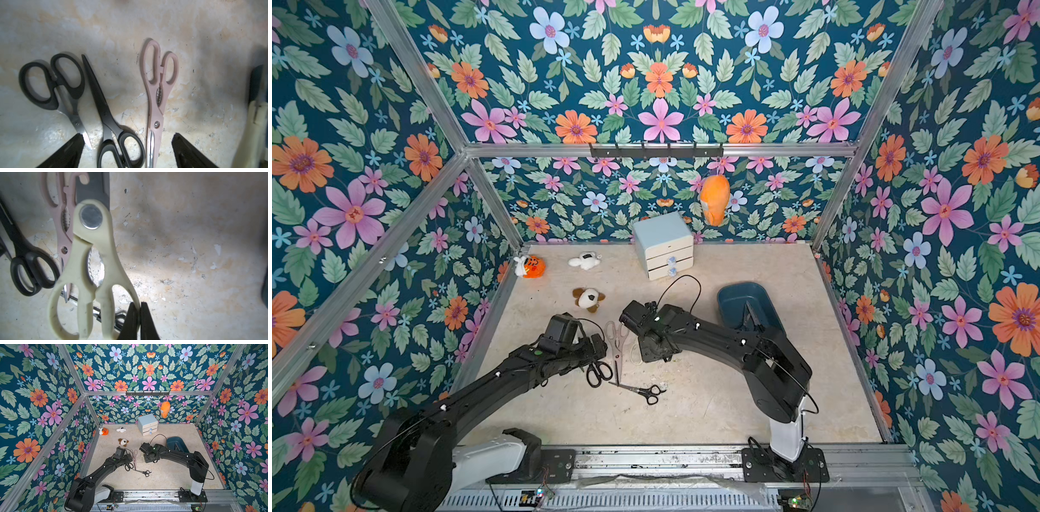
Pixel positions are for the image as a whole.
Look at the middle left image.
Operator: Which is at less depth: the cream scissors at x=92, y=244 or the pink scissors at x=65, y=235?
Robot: The cream scissors
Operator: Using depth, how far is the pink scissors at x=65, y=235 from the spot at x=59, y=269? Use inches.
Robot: 2.2 inches
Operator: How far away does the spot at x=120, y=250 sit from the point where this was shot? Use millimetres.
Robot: 159 millimetres
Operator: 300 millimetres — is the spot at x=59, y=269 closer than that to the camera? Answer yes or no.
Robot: Yes
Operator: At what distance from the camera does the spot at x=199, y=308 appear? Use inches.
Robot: 6.9 inches
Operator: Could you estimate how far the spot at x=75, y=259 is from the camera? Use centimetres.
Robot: 7.1 centimetres
